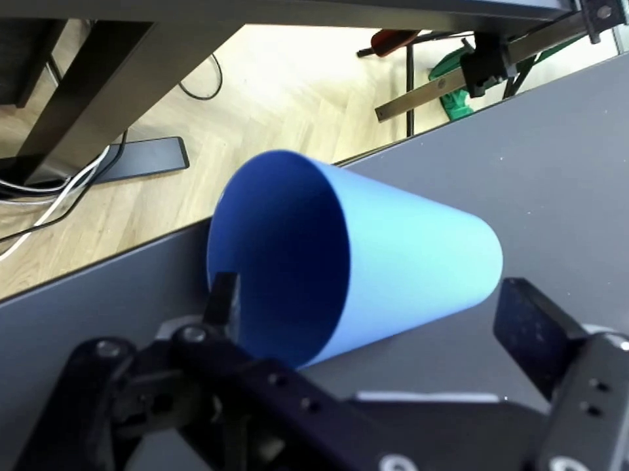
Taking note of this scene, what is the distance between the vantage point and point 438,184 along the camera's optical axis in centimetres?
35.3

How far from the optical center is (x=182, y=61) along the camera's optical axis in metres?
0.426

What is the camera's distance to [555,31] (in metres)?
0.419

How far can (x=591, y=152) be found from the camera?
530 mm

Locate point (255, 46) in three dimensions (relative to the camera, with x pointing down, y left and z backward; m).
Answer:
(-0.485, 0.151, -1.228)

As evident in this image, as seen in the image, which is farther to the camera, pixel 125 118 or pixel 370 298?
pixel 125 118

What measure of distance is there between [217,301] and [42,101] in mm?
917

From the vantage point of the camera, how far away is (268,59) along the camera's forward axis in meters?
1.249

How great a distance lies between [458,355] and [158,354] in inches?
10.79

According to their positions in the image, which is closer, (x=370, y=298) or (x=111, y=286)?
(x=370, y=298)

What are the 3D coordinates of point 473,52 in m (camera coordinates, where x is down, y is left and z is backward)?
(-0.173, -0.149, -0.467)

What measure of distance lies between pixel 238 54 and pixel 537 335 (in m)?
1.183

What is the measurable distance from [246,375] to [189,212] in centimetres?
99.2

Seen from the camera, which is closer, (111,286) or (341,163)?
(111,286)

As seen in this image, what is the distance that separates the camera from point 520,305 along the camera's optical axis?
0.490 feet

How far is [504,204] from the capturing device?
16.02 inches

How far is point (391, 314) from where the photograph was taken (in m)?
0.187

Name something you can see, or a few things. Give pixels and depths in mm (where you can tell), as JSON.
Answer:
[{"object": "blue cup", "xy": [422, 249]}, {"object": "dark bench", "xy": [566, 176], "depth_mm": 485}]
